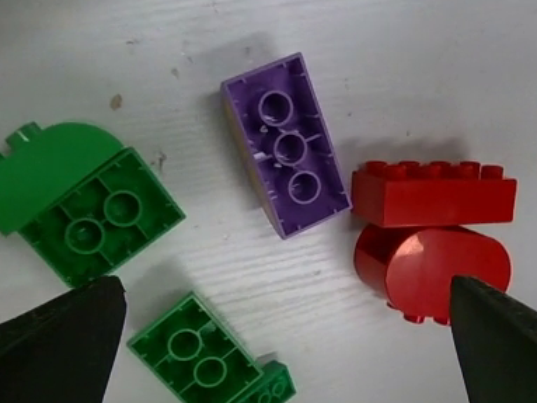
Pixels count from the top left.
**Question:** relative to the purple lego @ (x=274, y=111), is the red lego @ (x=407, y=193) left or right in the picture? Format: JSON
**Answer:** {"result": "right"}

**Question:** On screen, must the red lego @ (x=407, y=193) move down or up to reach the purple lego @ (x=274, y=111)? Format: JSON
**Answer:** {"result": "up"}

